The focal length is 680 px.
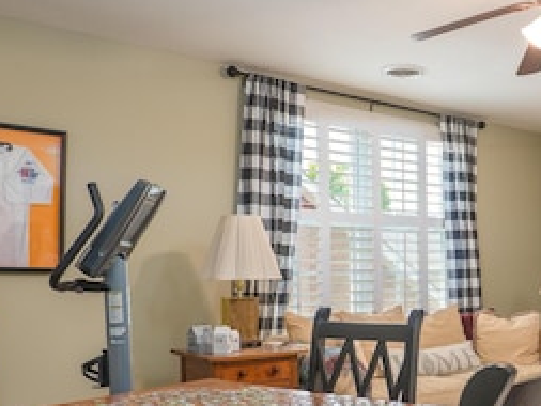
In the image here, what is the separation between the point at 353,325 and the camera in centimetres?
215

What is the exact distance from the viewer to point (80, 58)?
4108 millimetres

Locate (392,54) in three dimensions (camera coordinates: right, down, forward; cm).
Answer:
(74, -88, 412)

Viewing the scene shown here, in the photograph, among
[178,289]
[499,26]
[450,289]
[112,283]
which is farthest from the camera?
[450,289]

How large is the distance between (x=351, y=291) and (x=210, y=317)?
1076 millimetres

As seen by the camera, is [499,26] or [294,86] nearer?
[499,26]

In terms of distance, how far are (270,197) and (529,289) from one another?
2812 millimetres

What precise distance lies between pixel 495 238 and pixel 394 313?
180 centimetres

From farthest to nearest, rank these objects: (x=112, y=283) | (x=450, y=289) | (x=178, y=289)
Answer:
(x=450, y=289), (x=178, y=289), (x=112, y=283)

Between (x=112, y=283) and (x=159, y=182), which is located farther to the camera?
(x=159, y=182)

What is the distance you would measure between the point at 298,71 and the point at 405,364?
2.88m

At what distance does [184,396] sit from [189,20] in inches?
94.7

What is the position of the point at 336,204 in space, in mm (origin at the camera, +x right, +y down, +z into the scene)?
(482, 13, 4865)

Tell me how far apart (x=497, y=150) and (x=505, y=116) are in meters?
0.36

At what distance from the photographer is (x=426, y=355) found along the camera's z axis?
4.36m

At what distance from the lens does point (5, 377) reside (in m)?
3.75

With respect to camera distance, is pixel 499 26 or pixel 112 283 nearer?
pixel 112 283

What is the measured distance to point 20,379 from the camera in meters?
3.78

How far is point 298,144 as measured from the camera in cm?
463

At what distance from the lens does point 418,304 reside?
5.16m

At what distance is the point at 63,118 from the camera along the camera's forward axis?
159 inches

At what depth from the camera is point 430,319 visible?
4676 mm

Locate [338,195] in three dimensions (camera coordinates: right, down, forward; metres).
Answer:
(0.50, -0.05, 4.88)
